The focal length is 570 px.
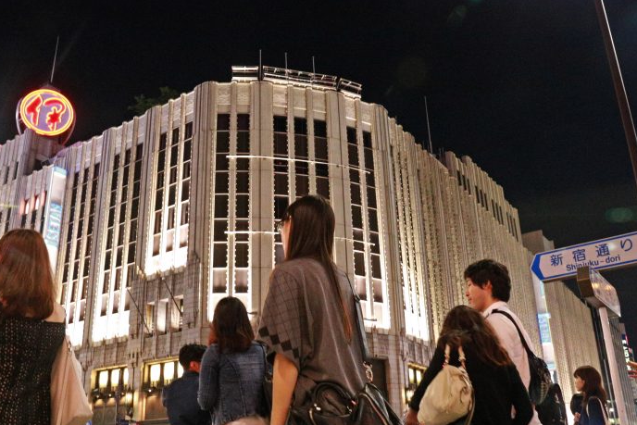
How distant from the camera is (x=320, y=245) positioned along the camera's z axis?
2.75m

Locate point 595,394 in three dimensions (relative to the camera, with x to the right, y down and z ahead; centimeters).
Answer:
(282, 186, 599)

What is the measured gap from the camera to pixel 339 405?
7.34 ft

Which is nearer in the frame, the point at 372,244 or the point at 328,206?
the point at 328,206

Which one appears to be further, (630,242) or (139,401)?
(139,401)

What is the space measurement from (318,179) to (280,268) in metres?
35.3

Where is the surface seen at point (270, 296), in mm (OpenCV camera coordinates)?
(-210, 367, 2480)

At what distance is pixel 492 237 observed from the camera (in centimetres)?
5894

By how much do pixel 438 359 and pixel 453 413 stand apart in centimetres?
38

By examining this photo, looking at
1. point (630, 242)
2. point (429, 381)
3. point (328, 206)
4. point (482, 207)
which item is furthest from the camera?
point (482, 207)

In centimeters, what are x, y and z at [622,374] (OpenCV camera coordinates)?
(281, 150, 546)

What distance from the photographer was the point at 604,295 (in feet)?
19.6

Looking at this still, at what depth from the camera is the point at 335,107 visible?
40.6 metres

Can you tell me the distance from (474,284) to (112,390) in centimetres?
3735

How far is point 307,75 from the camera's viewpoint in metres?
42.5

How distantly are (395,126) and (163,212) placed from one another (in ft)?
60.6

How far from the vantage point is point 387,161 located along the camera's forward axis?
41.0m

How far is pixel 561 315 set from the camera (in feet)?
245

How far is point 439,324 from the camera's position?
4178 cm

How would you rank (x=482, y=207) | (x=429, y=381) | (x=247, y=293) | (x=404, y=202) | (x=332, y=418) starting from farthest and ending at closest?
(x=482, y=207), (x=404, y=202), (x=247, y=293), (x=429, y=381), (x=332, y=418)

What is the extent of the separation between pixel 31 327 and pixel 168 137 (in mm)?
39084

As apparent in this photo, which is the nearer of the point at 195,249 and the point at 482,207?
the point at 195,249

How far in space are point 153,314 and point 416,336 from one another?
57.1 ft
